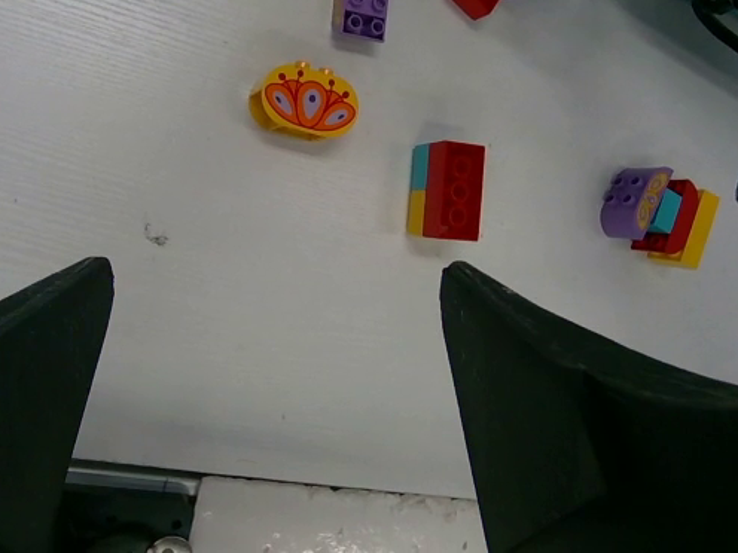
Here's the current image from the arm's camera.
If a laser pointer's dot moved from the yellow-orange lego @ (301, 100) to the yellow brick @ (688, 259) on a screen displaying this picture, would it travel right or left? right
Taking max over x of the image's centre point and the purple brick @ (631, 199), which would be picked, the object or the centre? the object
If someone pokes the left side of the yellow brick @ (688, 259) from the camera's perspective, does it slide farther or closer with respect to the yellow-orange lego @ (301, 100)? farther
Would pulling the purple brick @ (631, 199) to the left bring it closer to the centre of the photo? yes
